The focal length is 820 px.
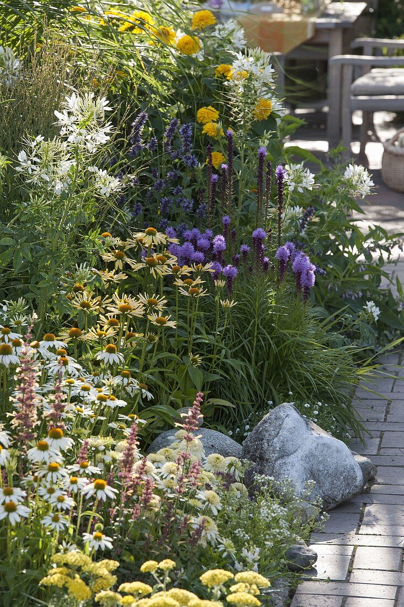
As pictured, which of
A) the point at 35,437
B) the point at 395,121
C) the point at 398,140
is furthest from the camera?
the point at 395,121

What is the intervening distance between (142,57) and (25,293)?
5.67ft

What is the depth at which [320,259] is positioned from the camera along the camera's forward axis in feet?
14.4

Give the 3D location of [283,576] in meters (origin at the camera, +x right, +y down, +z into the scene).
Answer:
(0.24, 0.82, 2.46)

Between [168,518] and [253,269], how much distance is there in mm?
1632

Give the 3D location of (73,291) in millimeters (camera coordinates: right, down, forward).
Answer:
(-480, -46, 3066)

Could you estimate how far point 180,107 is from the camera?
4441 millimetres

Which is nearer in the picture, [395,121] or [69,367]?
[69,367]

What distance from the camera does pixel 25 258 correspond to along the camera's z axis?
9.73ft

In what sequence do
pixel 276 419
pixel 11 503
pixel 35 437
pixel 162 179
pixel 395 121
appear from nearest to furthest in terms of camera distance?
pixel 11 503
pixel 35 437
pixel 276 419
pixel 162 179
pixel 395 121

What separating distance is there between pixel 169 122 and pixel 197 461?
2393 millimetres

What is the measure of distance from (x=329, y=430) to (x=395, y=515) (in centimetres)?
52

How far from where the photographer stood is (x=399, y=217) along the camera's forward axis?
6.96 m

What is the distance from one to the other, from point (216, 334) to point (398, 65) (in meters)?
6.69

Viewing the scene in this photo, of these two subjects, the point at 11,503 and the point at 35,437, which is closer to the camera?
the point at 11,503

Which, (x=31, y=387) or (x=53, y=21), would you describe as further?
(x=53, y=21)

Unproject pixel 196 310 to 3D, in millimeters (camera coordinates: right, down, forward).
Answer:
(-21, 28, 3303)

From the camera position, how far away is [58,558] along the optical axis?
189cm

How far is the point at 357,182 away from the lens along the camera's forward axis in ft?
13.4

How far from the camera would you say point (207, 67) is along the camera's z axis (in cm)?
441

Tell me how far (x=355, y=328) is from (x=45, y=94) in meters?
1.87

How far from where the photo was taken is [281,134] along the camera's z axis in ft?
15.9

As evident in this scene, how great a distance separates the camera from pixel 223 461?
2.58 m
